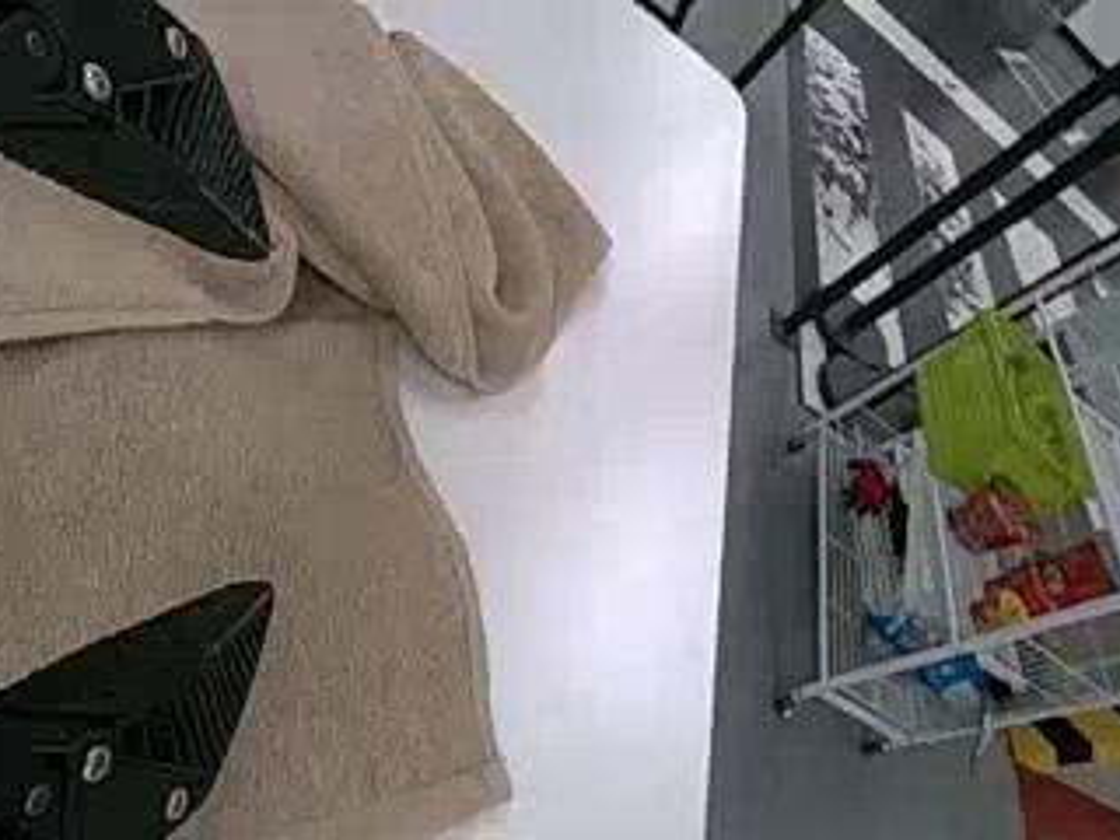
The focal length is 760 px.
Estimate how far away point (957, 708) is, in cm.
143.9
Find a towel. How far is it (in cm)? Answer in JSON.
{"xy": [176, 449], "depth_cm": 26.8}
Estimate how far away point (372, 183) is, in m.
0.321
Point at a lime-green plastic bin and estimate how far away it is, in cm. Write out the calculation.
Pixel: (995, 400)
Edges: (928, 441), (1067, 395)
Apparent size = sqrt((1067 - 928)**2 + (441 - 395)**2) = 146 px
Physical size ~ 29.3 cm
Depth = focal length * physical size / apparent size = 760 * 29.3 / 146 = 152.5 cm
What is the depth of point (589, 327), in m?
0.425
